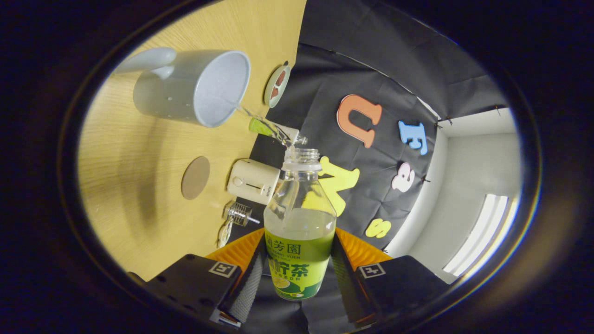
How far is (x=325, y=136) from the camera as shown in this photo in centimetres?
77.4

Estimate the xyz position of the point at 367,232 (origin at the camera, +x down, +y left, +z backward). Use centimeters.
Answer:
(52.4, -48.6, -93.4)

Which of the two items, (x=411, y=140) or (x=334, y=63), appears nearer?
(x=334, y=63)

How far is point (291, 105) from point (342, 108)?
0.926 ft

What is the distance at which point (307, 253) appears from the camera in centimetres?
9.6

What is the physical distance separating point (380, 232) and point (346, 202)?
49.5cm

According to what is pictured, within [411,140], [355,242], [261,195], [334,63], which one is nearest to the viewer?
[355,242]

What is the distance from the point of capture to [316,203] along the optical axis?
0.11 metres

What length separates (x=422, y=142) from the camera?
891mm

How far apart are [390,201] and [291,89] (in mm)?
1041

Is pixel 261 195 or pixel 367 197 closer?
pixel 261 195

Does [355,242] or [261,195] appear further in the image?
[261,195]

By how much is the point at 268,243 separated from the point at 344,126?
797 millimetres

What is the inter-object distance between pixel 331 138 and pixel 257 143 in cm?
38.7

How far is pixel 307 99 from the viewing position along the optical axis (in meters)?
0.70

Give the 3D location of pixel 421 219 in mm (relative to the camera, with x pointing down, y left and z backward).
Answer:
(579, -1239, -1070)

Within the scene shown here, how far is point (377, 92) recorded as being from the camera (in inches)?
28.96

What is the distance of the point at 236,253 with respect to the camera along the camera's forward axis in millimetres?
86

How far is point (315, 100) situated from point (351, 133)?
294mm

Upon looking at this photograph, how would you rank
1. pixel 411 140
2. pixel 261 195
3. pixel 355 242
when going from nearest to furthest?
pixel 355 242 → pixel 261 195 → pixel 411 140

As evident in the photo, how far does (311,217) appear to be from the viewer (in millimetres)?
102

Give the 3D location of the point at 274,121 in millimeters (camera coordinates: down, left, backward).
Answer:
(-281, 134, -707)

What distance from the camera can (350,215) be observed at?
2.934 ft
